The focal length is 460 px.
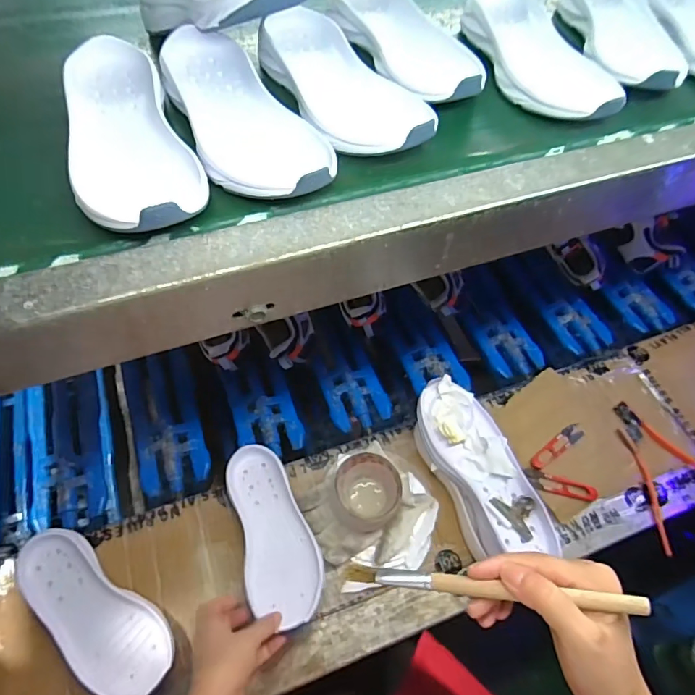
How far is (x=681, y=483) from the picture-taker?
25.73 inches

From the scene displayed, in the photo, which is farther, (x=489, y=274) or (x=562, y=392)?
(x=489, y=274)

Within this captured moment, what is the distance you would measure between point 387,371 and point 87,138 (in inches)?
27.34

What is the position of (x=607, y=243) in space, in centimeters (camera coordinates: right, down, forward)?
(49.6, -19.9, 89.4)

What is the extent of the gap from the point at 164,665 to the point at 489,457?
0.425m

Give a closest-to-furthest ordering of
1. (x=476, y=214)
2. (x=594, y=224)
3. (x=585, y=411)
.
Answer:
1. (x=476, y=214)
2. (x=594, y=224)
3. (x=585, y=411)

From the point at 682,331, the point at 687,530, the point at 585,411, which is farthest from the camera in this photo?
the point at 687,530

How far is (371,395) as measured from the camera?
0.736m

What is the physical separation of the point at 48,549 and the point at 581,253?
925mm

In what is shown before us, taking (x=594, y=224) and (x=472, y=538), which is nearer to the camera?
(x=594, y=224)

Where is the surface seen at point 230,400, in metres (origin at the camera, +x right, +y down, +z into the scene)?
(-0.179, 0.081, 0.705)

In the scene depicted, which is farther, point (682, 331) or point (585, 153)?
point (682, 331)

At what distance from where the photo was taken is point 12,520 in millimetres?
784

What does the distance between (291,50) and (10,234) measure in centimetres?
29.0

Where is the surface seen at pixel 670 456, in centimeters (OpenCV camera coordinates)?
(45.7, 15.4, 67.0)

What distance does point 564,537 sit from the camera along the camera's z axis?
607mm

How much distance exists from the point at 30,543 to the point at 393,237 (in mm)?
539

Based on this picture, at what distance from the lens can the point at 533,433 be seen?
0.648 meters

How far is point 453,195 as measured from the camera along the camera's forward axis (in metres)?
0.367

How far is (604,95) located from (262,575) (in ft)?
1.928

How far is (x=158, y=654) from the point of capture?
0.488 meters

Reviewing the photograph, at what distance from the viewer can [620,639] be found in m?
0.289

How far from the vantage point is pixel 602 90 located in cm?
42.0
